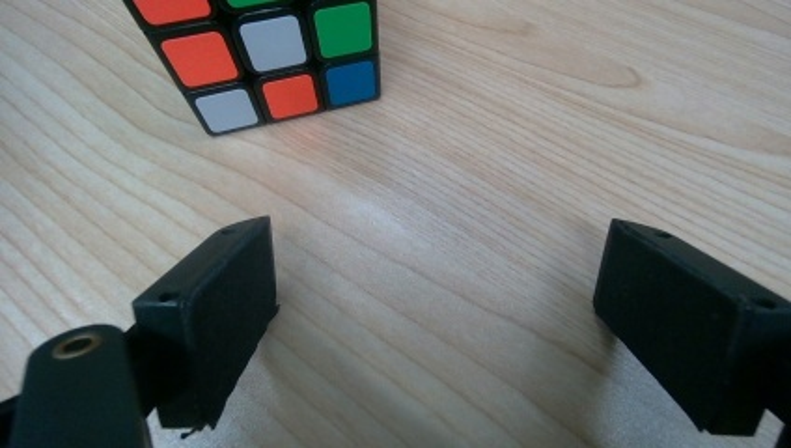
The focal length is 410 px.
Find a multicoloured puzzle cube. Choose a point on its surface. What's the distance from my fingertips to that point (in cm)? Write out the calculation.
Where the fingertips would meet: at (426, 247), depth ≈ 11.2 cm
Multicoloured puzzle cube: at (271, 60), depth ≈ 10.7 cm
Ahead = object depth − fingertip depth = 10.7 − 11.2 = -0.5 cm
Right of the fingertips ≈ -4.1 cm
Down from the fingertips ≈ -4.9 cm
Total distance = √(ahead² + right² + down²) = √((-0.5)² + (-4.1)² + (-4.9)²) = 6.4 cm
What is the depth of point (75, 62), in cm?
14.2
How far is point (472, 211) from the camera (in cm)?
11.3
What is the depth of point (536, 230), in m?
0.110
